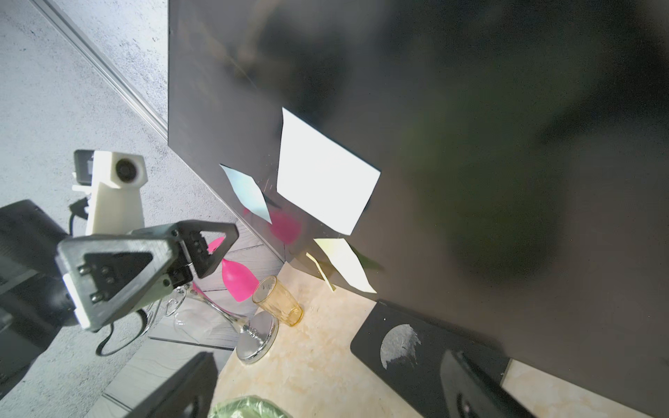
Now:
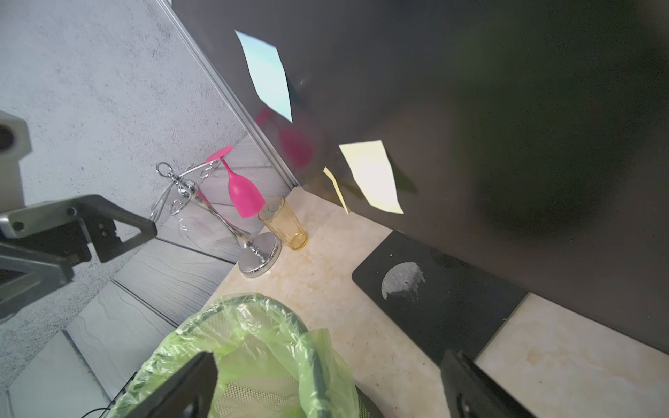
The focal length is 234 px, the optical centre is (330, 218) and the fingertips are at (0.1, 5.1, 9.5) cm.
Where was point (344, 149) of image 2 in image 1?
[318, 242]
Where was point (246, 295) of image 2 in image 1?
[240, 400]
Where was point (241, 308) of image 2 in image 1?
[236, 416]
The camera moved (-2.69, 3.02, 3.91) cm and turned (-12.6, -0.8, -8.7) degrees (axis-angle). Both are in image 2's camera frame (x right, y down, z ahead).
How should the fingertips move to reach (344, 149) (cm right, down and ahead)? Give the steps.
Same point in image 1: (318, 242)
Lens distortion: small, but non-square pixels can throw off triangulation
Depth by eye: about 26.5 cm
Right of the camera: about 1.5 cm
Down from the camera: about -7.3 cm
Offset = (right, down, depth) - fingertips = (1.5, -7.3, 26.5) - (0.1, 5.1, 9.5) = (1.4, -12.4, 17.0) cm
Would closing now pinch that exact spot? no
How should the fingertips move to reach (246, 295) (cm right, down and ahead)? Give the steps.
Same point in image 1: (240, 400)
Lens distortion: small, but non-square pixels can throw off triangulation
Depth by eye: about 24.4 cm
Right of the camera: about -8.8 cm
Down from the camera: about 7.5 cm
Offset = (right, down, depth) - fingertips = (-8.8, 7.5, 24.4) - (0.1, 5.1, 9.5) = (-8.9, 2.4, 14.9) cm
Would closing now pinch that exact spot? no
